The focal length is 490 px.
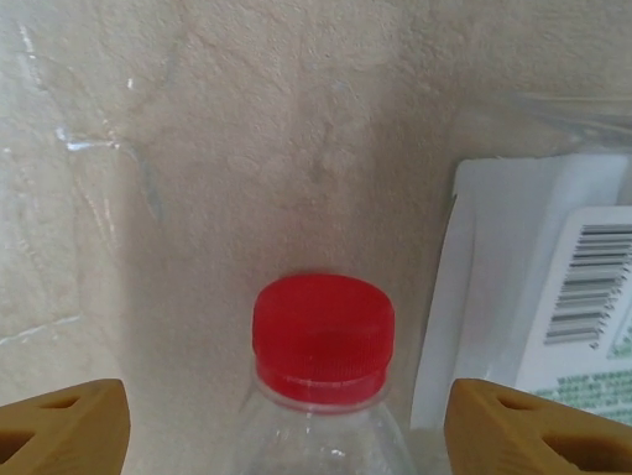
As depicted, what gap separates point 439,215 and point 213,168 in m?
0.061

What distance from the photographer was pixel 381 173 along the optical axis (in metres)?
0.123

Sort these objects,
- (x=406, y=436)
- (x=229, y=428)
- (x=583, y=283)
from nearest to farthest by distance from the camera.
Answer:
(x=583, y=283), (x=229, y=428), (x=406, y=436)

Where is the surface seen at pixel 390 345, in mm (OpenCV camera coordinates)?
(16, 23, 107)

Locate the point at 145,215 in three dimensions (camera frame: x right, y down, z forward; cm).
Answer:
(-4.0, -0.5, 11.3)

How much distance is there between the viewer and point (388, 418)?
16.2 cm

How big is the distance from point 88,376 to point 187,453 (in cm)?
4.1

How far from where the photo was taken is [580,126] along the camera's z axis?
0.430 feet

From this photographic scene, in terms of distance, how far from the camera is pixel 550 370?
10.7 centimetres

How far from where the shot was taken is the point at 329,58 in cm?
10.8

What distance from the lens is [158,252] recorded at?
0.117 m

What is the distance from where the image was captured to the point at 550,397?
11.1cm

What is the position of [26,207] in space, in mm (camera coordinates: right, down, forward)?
(-65, -7, 105)

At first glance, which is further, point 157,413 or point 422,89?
point 157,413

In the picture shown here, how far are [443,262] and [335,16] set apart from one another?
7.2cm

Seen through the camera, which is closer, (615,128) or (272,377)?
(272,377)

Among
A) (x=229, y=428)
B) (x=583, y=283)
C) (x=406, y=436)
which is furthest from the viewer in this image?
(x=406, y=436)

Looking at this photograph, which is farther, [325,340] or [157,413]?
[157,413]

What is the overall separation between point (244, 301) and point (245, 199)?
2.9 centimetres

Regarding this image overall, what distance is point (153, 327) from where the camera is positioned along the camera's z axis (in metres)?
0.126

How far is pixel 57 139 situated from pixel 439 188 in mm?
93

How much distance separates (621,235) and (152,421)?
126 millimetres

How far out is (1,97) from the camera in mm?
94
